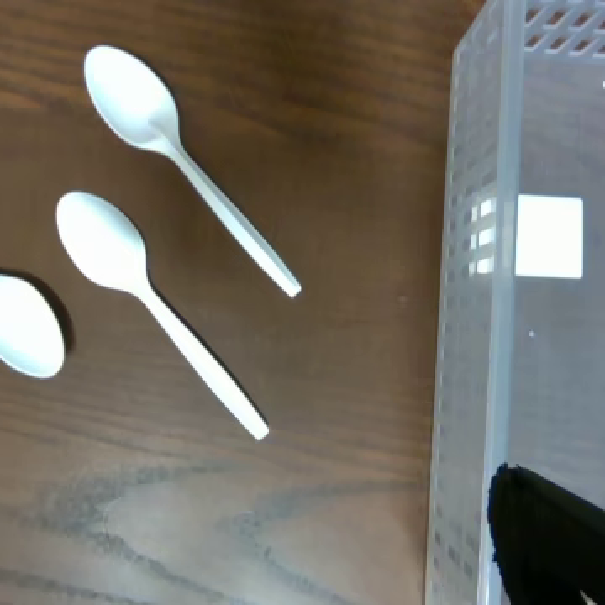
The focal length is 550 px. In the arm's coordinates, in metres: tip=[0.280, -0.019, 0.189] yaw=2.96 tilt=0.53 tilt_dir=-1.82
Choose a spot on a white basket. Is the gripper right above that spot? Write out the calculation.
White basket: at (604, 325)
Spot straight below the gripper: (214, 393)
Gap right in the picture ~ 0.215 m
Gap up in the picture ~ 0.040 m
Picture right, in the arm's axes = (cos(yaw), sin(yaw)) = (cos(2.96), sin(2.96)) = (-0.984, 0.181)
Picture up, in the arm's axes = (-sin(yaw), cos(yaw)) = (-0.181, -0.984)
Move = gap right * picture right + gap up * picture up = 0.215 * (-0.984, 0.181) + 0.040 * (-0.181, -0.984) = (-0.219, 0.000) m
Target = tip + move = (0.280, -0.019) + (-0.219, 0.000) = (0.061, -0.019) m
Distance to move = sqrt((-0.219)**2 + 0.000**2) = 0.219 m
Lined up (within 0.02 m)? 0.219 >= 0.02, so no
